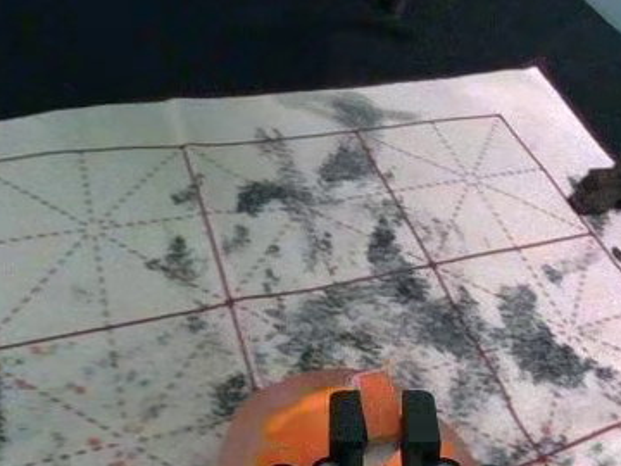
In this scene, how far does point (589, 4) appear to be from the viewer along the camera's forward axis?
53.5 centimetres

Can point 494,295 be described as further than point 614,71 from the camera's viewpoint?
No

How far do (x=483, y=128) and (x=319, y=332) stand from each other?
18.2 cm

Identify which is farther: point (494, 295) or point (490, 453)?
point (494, 295)

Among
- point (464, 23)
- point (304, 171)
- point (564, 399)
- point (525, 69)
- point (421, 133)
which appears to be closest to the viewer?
point (564, 399)

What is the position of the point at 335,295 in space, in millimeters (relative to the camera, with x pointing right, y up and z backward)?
(11, -28, -303)

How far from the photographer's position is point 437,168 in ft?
1.22

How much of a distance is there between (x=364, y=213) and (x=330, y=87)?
4.08 inches

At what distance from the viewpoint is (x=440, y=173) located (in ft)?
1.21

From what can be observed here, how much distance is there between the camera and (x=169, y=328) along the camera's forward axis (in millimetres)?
281

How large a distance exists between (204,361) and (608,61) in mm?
370

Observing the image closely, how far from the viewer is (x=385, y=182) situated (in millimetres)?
358

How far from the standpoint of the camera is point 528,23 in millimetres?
496

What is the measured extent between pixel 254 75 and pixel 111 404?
0.22m

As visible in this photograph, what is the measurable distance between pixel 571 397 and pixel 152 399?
17.0cm

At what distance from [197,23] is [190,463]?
0.28 metres

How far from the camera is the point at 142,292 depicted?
0.29m

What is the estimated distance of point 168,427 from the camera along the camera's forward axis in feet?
0.83

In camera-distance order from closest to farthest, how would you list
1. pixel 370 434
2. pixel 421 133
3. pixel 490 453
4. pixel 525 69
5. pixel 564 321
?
pixel 370 434 → pixel 490 453 → pixel 564 321 → pixel 421 133 → pixel 525 69

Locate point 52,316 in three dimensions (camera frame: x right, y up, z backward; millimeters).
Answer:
(-102, -33, -277)

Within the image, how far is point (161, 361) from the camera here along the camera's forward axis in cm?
27.1

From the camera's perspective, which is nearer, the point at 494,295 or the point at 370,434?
the point at 370,434

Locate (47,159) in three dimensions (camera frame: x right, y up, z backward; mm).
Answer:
(-126, 36, -333)
